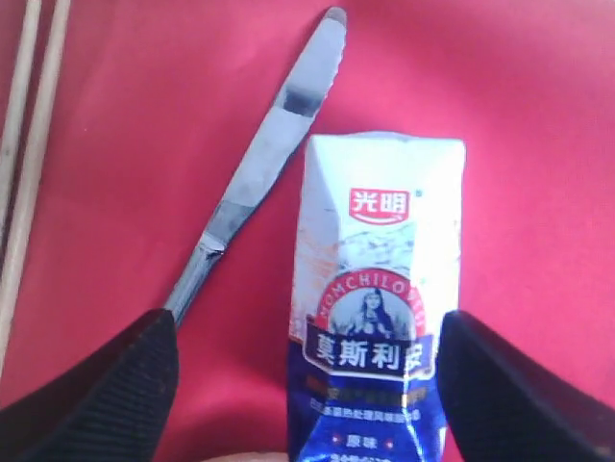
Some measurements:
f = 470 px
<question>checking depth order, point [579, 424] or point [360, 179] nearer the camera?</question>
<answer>point [579, 424]</answer>
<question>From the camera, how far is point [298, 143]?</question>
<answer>17.9 cm</answer>
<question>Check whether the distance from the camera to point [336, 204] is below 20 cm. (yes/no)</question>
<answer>yes</answer>
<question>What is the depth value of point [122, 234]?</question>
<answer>19.2 cm</answer>
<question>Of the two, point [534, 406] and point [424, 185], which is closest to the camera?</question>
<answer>point [534, 406]</answer>
